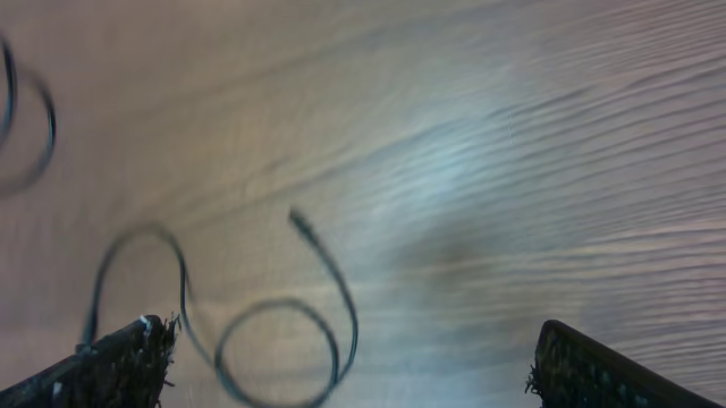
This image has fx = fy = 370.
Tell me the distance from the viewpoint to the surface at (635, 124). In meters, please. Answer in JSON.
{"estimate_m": 0.282}

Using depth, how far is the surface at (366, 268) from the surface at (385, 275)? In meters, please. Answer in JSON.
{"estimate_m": 0.017}

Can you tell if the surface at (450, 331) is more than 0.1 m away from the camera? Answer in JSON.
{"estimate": true}

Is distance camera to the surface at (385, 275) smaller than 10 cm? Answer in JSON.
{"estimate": false}

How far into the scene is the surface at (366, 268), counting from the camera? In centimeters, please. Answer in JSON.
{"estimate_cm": 32.4}

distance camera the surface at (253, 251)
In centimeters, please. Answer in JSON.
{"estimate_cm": 34.9}

